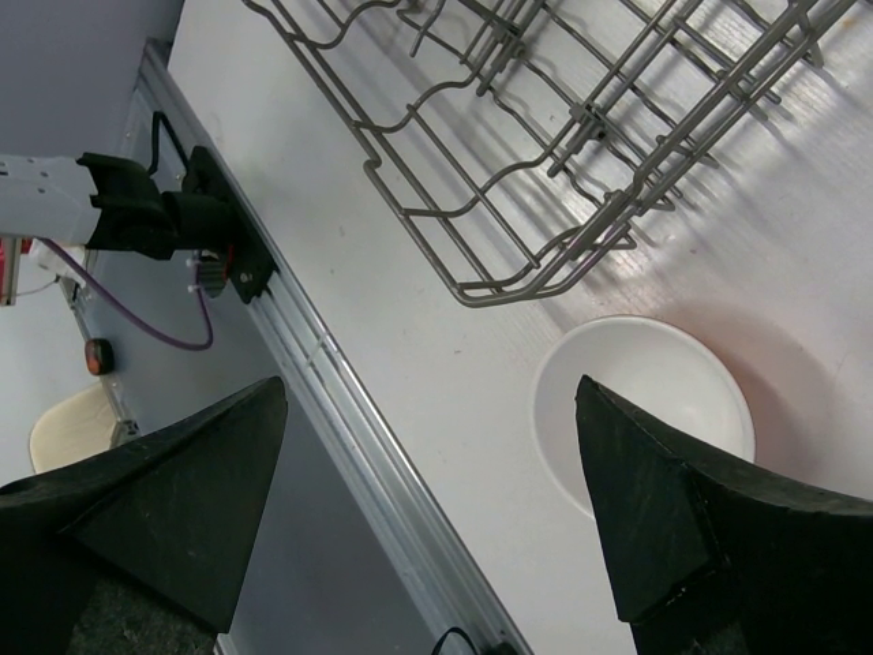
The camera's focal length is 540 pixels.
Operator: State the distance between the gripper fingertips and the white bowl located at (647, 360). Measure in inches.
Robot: 8.0
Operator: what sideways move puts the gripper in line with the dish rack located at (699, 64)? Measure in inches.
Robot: right 5.3
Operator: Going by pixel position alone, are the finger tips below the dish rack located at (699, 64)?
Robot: yes
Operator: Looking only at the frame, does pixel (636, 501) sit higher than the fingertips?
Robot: no
